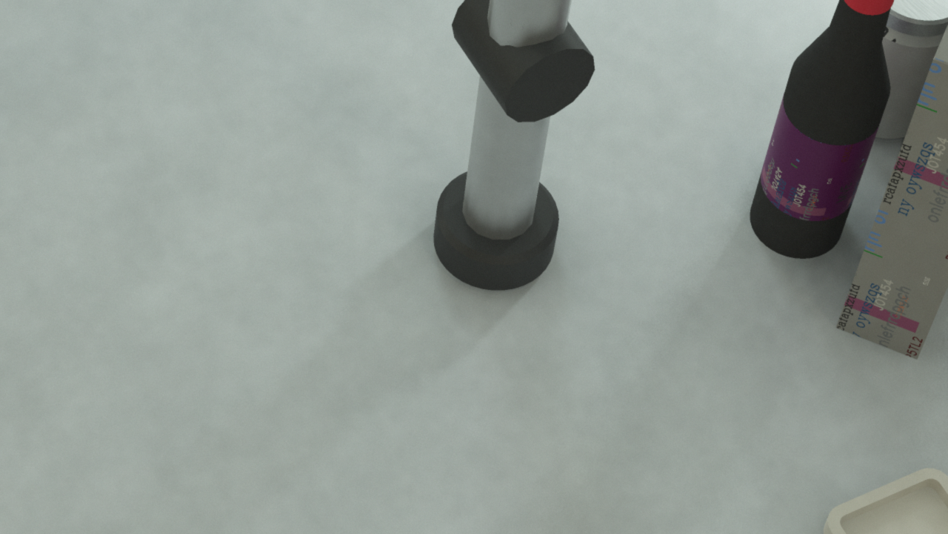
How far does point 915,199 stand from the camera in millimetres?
1372

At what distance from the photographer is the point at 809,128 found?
1.423 m

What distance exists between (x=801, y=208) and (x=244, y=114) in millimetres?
362

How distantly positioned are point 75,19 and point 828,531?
23.46 inches

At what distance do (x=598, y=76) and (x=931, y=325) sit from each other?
289 mm

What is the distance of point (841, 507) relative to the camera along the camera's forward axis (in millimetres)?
1401

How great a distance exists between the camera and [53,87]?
1551 mm

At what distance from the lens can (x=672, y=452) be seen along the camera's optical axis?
142.9cm

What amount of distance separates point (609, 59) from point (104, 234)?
359 millimetres

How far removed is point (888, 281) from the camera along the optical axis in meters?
1.436

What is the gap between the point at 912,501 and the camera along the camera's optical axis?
1419 mm

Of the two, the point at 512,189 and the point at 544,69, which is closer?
the point at 544,69

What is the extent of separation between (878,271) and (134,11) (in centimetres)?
52.2

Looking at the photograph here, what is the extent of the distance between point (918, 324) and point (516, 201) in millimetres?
255

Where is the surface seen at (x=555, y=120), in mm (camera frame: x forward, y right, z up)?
(1569, 53, 95)

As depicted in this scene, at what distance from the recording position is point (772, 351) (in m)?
1.477

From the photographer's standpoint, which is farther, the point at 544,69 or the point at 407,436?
the point at 407,436

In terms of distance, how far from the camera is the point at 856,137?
1.424 m

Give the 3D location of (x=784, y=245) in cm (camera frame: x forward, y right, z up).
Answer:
(151.3, 19.5, 1.3)

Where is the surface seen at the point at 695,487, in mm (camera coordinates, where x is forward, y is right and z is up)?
(1416, 130, -130)
